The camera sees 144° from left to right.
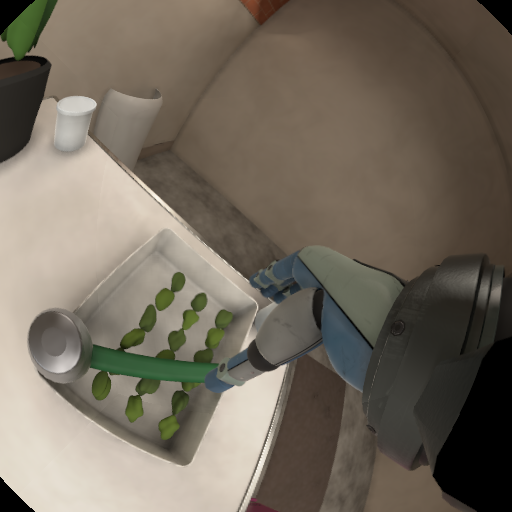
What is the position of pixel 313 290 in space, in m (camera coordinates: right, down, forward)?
(0.023, 0.014, 0.079)

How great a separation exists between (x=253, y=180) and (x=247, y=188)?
0.323 ft

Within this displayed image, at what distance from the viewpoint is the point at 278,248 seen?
2.01 m

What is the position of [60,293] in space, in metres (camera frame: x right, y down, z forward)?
(-0.265, 0.051, 0.182)

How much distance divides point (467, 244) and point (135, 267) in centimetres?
254.5

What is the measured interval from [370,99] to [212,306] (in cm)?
167.2

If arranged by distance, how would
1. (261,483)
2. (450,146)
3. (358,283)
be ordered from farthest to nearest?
(450,146), (261,483), (358,283)

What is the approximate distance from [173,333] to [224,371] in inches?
5.98

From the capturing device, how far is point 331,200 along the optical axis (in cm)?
159.1

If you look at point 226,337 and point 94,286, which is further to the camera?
point 226,337

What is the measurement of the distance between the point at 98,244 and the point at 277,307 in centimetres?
31.2

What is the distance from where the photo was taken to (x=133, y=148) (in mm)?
960

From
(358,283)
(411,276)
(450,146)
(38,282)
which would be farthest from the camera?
(411,276)

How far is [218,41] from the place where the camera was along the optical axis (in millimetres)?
817

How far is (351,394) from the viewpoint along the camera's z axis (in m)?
1.56

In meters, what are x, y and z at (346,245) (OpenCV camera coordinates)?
(0.849, -0.099, 1.783)

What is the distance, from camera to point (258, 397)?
296mm

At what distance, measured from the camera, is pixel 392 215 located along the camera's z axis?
1468mm

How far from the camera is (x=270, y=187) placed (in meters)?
1.69

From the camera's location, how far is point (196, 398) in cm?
23.0

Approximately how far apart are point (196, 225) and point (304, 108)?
3.992ft

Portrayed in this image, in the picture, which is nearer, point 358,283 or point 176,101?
point 358,283

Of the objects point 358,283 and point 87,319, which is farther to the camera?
point 87,319
